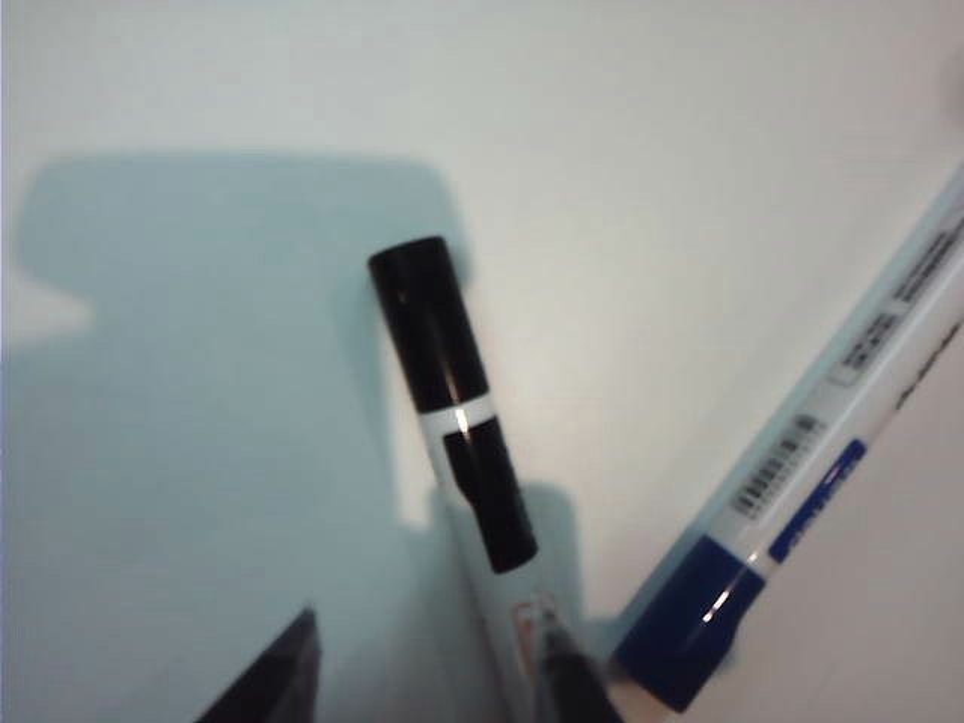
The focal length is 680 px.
(1) If the blue marker near (799, 505) and the black marker near (454, 404) were accidentally swapped, on which side of the black marker near (454, 404) would the blue marker near (799, 505) then be, right or left?
Solution: Left
(2) Tap the black marker near (454, 404) on its side farthest from the blue marker near (799, 505). Does it scoot right or left as the camera sees it?
Solution: Right
